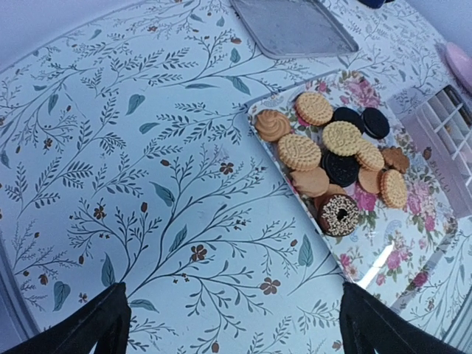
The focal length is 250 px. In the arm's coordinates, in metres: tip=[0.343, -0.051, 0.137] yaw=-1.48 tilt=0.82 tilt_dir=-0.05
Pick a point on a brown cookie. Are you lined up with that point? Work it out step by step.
Brown cookie: pixel (395, 158)
Going straight down, the gripper lands at: (214, 280)
Offset right in the image ≈ 0.227 m
Offset up in the image ≈ 0.131 m
Image right, in the arm's axes = (cos(yaw), sin(yaw)) = (cos(-1.48), sin(-1.48)) = (0.091, -0.996)
Image up, in the arm's axes = (-sin(yaw), cos(yaw)) = (0.996, 0.091)
Move = offset right × image right + offset up × image up = 0.227 × (0.091, -0.996) + 0.131 × (0.996, 0.091) = (0.151, -0.214) m
New position = tip + move = (0.343, -0.051) + (0.151, -0.214) = (0.494, -0.265) m
Length of the move = √(0.151² + (-0.214)²) = 0.262 m
Lined up (within 0.02 m)? 0.262 ≥ 0.02, so no
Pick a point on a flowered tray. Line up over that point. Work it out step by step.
Flowered tray: pixel (389, 250)
Going straight down, the gripper lands at: (214, 280)
Offset right in the image ≈ 0.202 m
Offset up in the image ≈ 0.018 m
Image right, in the arm's axes = (cos(yaw), sin(yaw)) = (cos(-1.48), sin(-1.48)) = (0.091, -0.996)
Image up, in the arm's axes = (-sin(yaw), cos(yaw)) = (0.996, 0.091)
Move = offset right × image right + offset up × image up = 0.202 × (0.091, -0.996) + 0.018 × (0.996, 0.091) = (0.036, -0.200) m
New position = tip + move = (0.343, -0.051) + (0.036, -0.200) = (0.379, -0.251) m
Length of the move = √(0.036² + (-0.200)²) = 0.203 m
Lined up to begin with (within 0.02 m)? 0.203 ≥ 0.02, so no
